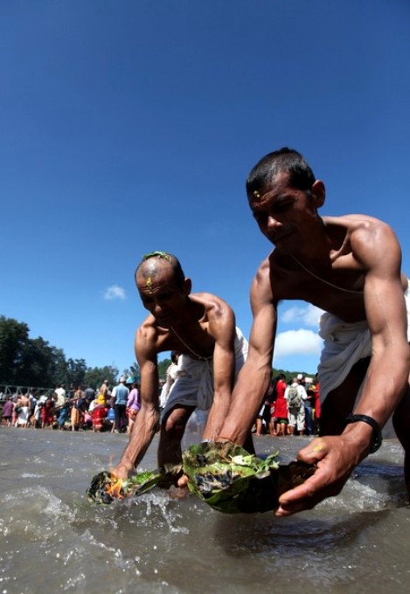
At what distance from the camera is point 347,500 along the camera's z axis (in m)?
2.47

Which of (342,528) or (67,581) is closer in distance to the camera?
(67,581)

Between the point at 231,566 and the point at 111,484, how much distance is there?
1.07 meters

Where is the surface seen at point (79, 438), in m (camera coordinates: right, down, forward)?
(-2.59, 2.91, 9.35)

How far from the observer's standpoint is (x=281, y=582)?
1.22 meters

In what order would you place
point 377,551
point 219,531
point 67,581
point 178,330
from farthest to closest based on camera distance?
point 178,330 > point 219,531 > point 377,551 > point 67,581

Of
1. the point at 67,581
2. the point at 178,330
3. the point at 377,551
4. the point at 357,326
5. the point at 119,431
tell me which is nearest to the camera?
the point at 67,581

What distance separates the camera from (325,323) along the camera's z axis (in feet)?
9.79

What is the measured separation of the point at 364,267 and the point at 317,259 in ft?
1.01

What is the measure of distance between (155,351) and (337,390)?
1.37 meters

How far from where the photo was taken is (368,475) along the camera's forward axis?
3.73 m

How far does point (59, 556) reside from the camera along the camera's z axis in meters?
1.38

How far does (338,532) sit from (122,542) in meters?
0.78

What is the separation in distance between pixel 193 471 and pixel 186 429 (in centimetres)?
261

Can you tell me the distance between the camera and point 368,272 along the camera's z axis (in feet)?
6.64

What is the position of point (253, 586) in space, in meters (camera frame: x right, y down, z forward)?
(0.13, 0.76, 1.19)

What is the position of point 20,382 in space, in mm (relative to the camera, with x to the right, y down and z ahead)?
(-32066, 14817, 78875)

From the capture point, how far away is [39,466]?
4.24 metres

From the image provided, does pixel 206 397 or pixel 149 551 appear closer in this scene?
pixel 149 551

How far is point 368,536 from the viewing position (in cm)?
157

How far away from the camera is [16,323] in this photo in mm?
76188

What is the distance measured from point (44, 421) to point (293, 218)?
15.8 meters

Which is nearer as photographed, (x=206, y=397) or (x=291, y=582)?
(x=291, y=582)
